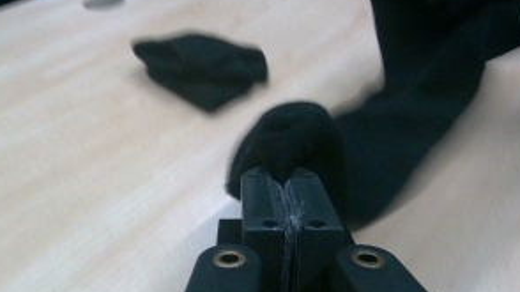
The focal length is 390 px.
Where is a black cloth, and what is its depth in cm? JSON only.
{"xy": [202, 66], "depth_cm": 30.1}
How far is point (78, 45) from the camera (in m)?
0.390
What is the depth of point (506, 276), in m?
0.193
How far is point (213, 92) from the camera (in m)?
0.296
